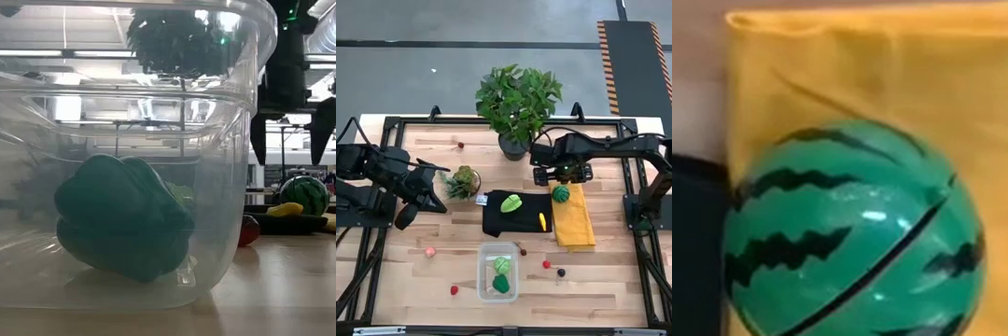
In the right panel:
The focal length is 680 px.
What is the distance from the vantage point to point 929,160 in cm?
15.2

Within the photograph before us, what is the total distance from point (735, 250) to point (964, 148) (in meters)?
0.075

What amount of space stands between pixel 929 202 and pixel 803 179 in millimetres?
27

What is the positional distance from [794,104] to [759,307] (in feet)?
0.176

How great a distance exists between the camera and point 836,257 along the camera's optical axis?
0.448ft

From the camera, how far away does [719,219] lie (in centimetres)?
18.7

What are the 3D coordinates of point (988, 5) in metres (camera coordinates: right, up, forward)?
(0.038, 0.042, 0.178)

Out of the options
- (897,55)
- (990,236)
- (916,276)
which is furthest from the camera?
(990,236)

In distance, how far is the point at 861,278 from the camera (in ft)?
0.449

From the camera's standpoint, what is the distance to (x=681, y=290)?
0.193 metres

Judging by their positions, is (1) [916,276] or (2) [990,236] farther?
(2) [990,236]

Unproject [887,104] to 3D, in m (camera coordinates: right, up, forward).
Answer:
(0.012, 0.017, 0.185)

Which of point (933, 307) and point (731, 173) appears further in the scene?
point (731, 173)

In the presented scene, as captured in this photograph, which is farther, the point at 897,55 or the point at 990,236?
the point at 990,236

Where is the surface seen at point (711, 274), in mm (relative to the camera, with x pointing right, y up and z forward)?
(-37, -30, 193)

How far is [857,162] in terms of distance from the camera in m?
0.145

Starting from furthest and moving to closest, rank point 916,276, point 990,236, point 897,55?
1. point 990,236
2. point 897,55
3. point 916,276

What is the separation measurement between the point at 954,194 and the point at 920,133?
0.132 ft

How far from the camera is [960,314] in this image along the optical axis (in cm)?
14.9

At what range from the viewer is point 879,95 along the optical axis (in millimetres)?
183

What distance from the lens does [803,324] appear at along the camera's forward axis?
14.1cm

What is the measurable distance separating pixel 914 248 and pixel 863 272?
1.1 cm

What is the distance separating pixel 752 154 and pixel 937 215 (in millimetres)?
56
